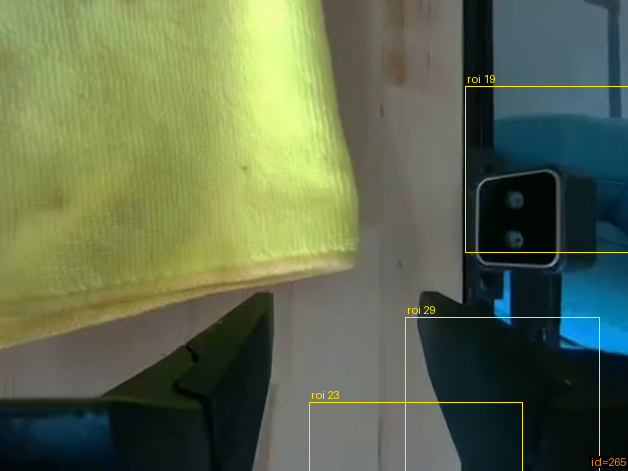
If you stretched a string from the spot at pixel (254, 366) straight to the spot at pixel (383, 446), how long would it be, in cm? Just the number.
14.2

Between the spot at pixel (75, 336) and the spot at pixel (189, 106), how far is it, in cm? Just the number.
9.3

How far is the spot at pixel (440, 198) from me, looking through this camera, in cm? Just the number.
21.5

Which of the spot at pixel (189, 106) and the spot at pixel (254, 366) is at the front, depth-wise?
spot at pixel (254, 366)

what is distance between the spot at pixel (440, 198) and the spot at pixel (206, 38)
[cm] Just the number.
13.1

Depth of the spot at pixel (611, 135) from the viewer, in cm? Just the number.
57.0

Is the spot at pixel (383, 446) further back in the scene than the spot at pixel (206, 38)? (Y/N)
Y.

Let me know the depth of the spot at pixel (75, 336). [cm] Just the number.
14.8

